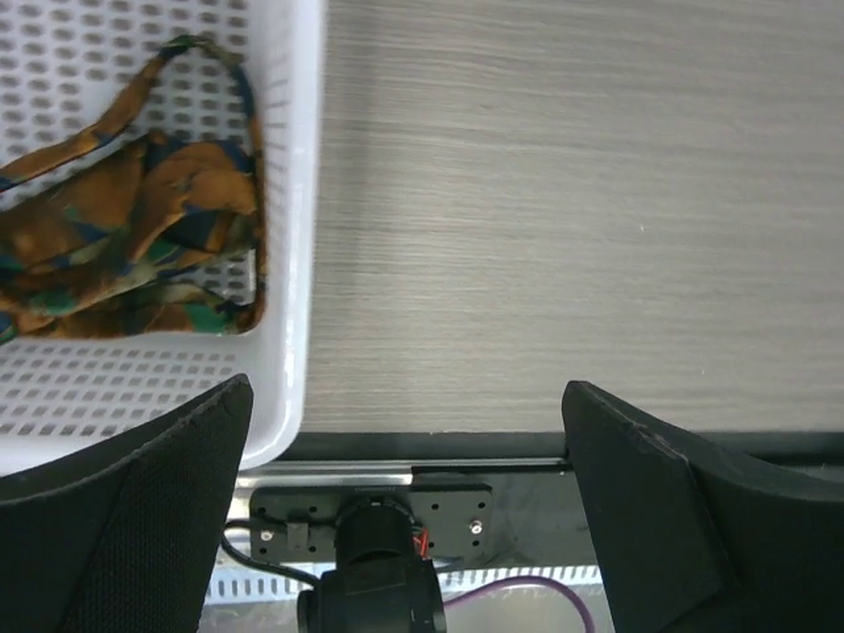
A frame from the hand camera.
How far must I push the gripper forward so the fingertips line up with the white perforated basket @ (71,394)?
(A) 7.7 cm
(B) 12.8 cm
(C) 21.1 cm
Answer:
A
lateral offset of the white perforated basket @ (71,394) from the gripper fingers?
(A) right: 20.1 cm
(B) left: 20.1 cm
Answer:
B
